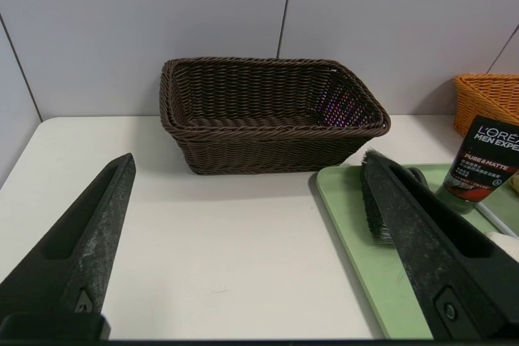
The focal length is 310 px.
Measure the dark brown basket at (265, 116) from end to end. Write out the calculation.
Actual size ≈ 29.4 cm
Edges: (160, 115), (388, 115)
Size in the image = 388 − 160 = 228 px
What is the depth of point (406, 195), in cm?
9.2
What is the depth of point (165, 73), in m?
0.45
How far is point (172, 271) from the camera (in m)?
0.33
